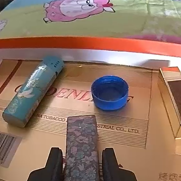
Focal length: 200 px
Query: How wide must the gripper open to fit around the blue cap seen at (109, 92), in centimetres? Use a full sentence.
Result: The physical width of the blue cap seen at (109, 92) comes out to 3.0 centimetres.
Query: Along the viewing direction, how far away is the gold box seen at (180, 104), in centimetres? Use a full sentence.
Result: The camera sees the gold box seen at (180, 104) at a depth of 13.2 centimetres.
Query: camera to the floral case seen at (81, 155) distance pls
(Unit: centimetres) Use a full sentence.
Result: The distance between the lens and the floral case seen at (81, 155) is 11.3 centimetres.
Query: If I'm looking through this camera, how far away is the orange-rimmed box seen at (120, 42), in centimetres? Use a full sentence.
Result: Relative to the camera, the orange-rimmed box seen at (120, 42) sits at a depth of 17.3 centimetres.
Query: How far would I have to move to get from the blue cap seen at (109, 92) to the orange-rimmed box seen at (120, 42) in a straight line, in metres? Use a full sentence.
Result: The distance of the blue cap seen at (109, 92) from the orange-rimmed box seen at (120, 42) is about 0.048 metres.
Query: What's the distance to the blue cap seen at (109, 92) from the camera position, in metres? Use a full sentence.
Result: Measured from the camera, the blue cap seen at (109, 92) is 0.164 metres away.
